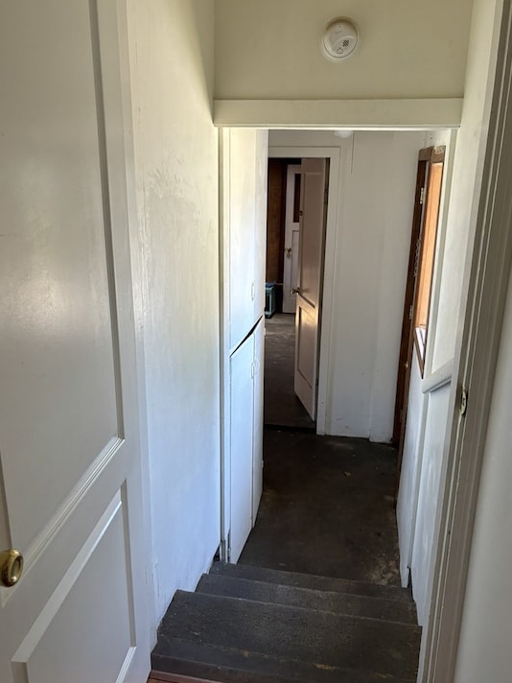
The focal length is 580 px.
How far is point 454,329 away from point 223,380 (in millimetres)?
1025

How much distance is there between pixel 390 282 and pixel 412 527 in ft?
6.83

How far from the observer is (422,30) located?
79.2 inches

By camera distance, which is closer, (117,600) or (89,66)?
(89,66)

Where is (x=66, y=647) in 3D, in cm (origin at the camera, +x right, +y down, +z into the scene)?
(-35, 57, 105)

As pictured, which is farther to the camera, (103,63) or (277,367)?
(277,367)

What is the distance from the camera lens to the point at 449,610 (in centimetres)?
144

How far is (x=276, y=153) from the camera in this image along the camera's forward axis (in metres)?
4.38

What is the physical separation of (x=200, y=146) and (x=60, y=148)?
1.16 meters

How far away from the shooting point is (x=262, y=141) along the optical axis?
3.16 metres

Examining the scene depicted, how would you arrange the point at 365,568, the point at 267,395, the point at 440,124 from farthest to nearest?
the point at 267,395, the point at 365,568, the point at 440,124

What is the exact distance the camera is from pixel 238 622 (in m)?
2.01

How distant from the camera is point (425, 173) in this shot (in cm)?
375

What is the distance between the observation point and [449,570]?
1422mm

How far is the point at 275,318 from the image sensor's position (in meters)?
8.31

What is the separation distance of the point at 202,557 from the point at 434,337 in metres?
1.38

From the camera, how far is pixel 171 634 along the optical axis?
1.86 metres

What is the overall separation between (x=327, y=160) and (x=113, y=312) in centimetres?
338

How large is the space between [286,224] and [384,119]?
666cm

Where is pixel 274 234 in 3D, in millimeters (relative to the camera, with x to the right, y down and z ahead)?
(277, -1591, 8696)

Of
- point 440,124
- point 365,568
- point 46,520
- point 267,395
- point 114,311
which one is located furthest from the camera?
point 267,395

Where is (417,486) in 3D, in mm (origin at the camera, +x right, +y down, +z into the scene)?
(742, 668, 2638)

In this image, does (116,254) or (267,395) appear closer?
(116,254)
